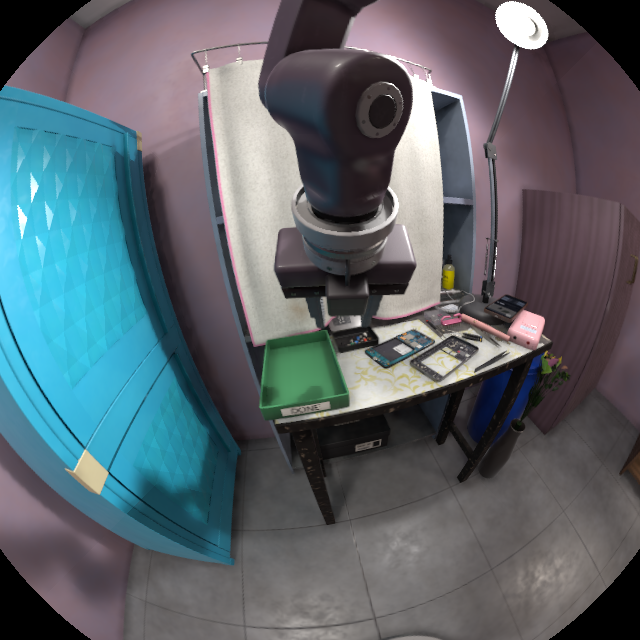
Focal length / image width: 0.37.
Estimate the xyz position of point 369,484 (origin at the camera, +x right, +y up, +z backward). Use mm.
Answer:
(202, -670, -791)

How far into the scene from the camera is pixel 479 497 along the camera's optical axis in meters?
0.601

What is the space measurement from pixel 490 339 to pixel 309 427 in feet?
1.326

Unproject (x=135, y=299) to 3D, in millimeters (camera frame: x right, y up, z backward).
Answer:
(-462, 51, -467)

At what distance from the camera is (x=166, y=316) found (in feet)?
2.028

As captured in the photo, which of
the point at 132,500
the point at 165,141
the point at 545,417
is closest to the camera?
the point at 132,500

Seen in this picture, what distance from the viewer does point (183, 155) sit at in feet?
1.749

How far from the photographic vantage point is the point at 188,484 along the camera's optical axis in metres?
0.495

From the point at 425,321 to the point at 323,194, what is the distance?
19.56 inches

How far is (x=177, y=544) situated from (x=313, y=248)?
734 mm

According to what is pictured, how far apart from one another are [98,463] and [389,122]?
1.850ft

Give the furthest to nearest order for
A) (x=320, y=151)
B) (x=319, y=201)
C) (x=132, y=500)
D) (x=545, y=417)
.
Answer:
1. (x=545, y=417)
2. (x=132, y=500)
3. (x=319, y=201)
4. (x=320, y=151)

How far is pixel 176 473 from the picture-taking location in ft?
1.517

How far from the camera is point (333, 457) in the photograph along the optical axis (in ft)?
2.872

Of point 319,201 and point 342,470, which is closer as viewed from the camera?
point 319,201

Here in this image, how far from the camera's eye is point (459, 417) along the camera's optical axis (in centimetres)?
100.2

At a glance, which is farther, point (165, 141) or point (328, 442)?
point (328, 442)

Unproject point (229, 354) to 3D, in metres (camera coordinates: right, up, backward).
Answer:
(-0.343, -0.131, -0.848)

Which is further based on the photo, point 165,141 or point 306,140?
point 165,141

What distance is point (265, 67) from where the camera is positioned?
0.252 feet

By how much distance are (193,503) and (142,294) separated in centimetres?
61.0

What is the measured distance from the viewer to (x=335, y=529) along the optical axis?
629 mm

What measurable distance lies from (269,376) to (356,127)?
0.402 meters
